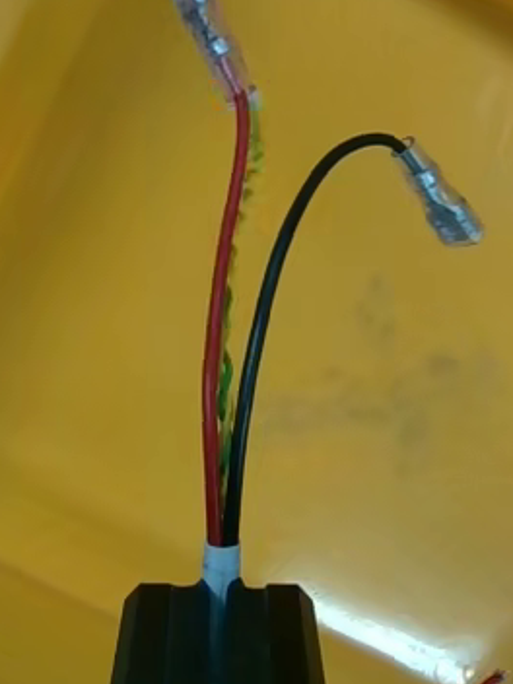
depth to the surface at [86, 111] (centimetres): 24.0
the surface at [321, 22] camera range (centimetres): 23.1
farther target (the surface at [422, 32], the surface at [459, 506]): surface at [459, 506]
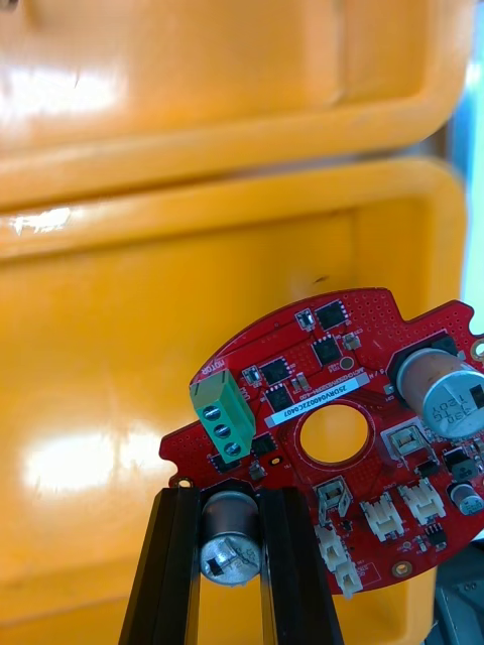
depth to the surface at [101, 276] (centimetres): 20.9
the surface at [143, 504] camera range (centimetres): 26.5
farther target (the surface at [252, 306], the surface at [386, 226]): surface at [252, 306]
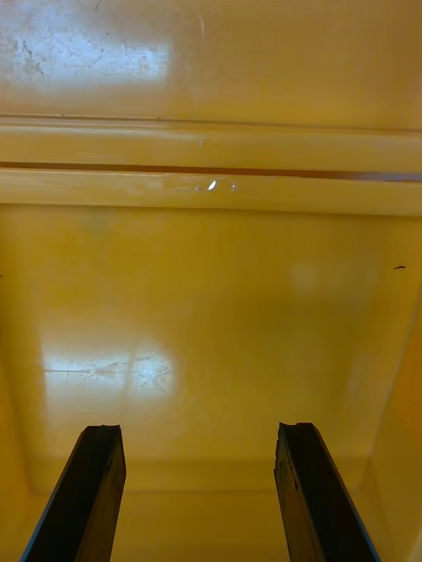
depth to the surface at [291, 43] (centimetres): 18.5
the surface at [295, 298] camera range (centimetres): 24.1
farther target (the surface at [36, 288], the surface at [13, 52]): surface at [36, 288]
